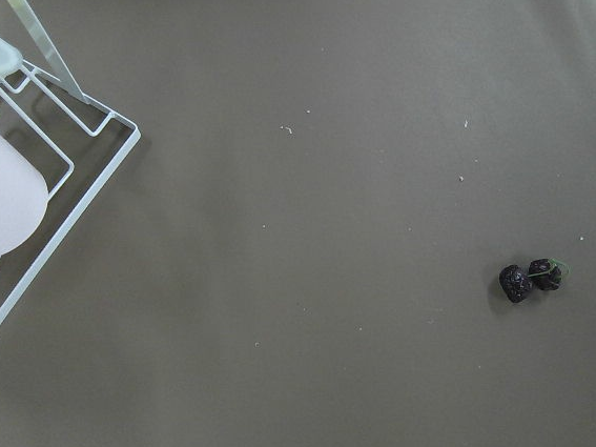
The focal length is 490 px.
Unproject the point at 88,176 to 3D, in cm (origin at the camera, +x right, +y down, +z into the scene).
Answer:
(-17.5, -4.0, 40.5)

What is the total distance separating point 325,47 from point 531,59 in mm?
205

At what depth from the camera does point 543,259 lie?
0.415m

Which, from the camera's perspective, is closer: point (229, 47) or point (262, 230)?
point (262, 230)

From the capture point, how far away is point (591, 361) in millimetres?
409

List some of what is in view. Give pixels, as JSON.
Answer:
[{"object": "wire cup rack", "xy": [56, 202]}]

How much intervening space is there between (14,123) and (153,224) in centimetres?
15.0

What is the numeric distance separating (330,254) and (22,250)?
0.809ft

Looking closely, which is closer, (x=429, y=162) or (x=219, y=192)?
(x=219, y=192)

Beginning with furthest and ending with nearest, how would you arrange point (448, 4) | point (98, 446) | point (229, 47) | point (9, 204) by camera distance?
point (448, 4) > point (229, 47) > point (98, 446) > point (9, 204)

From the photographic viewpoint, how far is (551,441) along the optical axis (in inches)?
15.24

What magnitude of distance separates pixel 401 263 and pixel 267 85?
0.654 ft

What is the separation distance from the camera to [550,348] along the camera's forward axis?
1.337 feet

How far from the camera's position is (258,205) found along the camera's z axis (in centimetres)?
41.5

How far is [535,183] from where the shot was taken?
44.9 cm

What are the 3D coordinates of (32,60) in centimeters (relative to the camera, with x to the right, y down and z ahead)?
(-23.6, -14.5, 42.9)

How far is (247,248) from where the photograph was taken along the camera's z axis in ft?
1.324

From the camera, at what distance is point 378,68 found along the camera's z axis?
465mm
